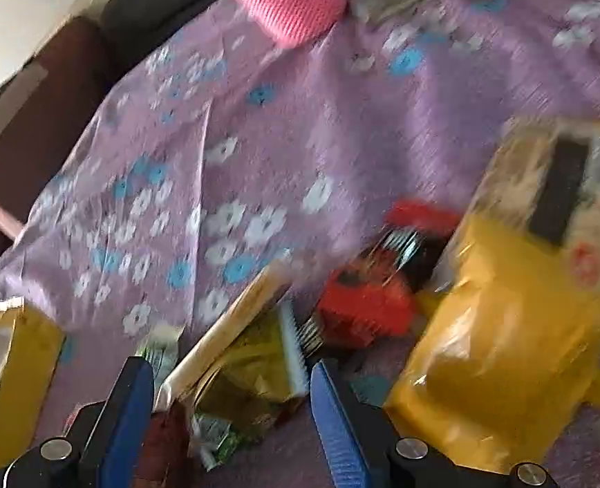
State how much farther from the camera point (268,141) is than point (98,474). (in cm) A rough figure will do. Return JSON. {"estimate_cm": 21}
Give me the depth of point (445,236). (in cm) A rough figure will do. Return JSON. {"estimate_cm": 16}
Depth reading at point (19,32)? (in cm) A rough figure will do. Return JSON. {"estimate_cm": 165}
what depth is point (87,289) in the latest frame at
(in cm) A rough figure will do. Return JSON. {"estimate_cm": 32}
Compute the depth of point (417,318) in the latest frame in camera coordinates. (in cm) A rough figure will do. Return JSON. {"estimate_cm": 15}
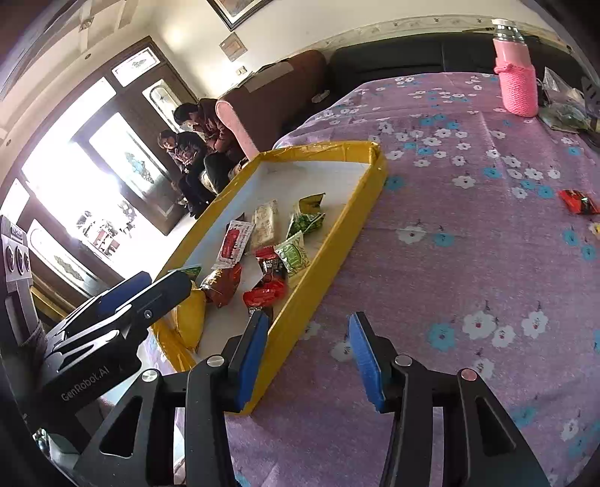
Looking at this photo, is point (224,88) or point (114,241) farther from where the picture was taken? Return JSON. {"estimate": "point (114,241)"}
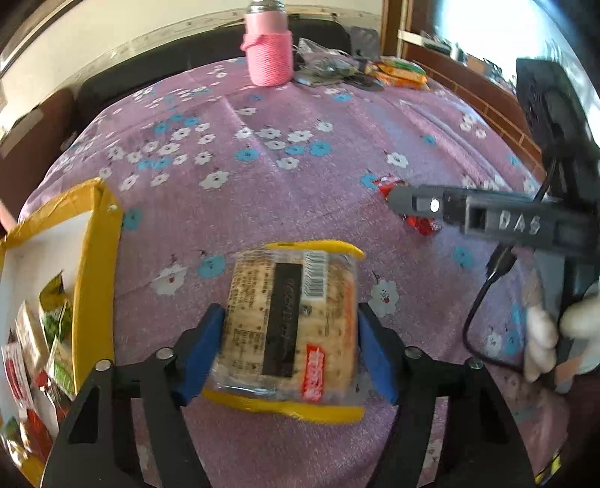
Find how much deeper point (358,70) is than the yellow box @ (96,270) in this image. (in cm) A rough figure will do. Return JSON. {"estimate_cm": 23}
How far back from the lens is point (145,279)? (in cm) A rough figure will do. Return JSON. {"estimate_cm": 14}
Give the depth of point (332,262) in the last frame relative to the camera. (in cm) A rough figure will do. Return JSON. {"estimate_cm": 12}
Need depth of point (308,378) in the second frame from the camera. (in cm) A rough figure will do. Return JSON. {"estimate_cm": 16}
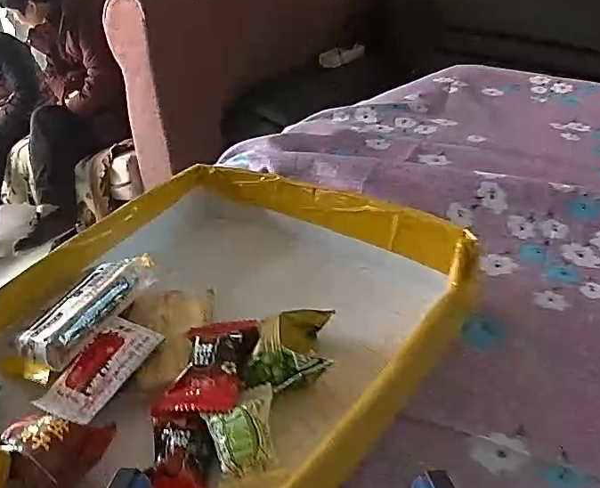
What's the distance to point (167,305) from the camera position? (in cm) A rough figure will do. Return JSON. {"estimate_cm": 31}
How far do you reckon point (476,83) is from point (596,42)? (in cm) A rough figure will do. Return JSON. {"estimate_cm": 91}
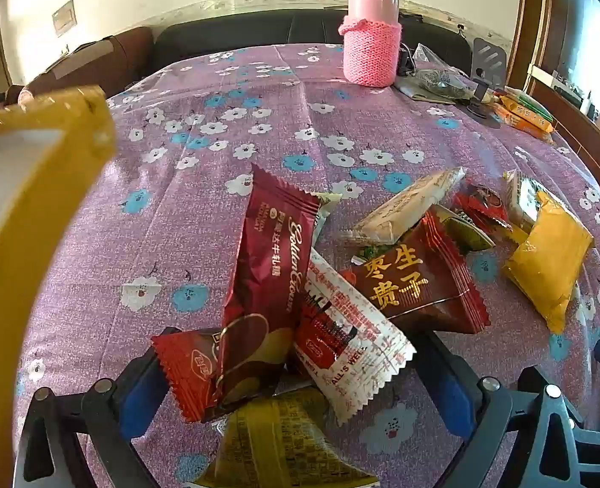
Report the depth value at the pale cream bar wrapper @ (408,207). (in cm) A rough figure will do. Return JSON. {"estimate_cm": 12}
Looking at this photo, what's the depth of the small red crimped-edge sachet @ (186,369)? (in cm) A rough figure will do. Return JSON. {"estimate_cm": 7}
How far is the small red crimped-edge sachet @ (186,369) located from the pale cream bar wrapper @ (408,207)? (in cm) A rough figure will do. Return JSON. {"estimate_cm": 12}
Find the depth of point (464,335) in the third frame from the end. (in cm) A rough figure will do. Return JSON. {"estimate_cm": 11}
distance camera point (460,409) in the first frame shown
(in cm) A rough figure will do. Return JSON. {"estimate_cm": 10}
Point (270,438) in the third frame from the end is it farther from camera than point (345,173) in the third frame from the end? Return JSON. {"estimate": false}
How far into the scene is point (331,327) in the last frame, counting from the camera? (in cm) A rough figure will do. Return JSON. {"estimate_cm": 8}
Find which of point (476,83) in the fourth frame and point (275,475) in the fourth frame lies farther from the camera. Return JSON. {"estimate": "point (476,83) in the fourth frame"}
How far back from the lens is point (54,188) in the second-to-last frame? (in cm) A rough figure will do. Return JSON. {"estimate_cm": 176}
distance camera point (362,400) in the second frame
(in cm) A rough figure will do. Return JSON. {"estimate_cm": 14}
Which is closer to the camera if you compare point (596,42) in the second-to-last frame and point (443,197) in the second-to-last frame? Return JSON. {"estimate": "point (443,197) in the second-to-last frame"}
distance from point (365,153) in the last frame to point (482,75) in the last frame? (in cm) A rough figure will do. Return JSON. {"estimate_cm": 27}
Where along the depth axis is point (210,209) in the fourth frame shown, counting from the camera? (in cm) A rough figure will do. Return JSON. {"estimate_cm": 41}
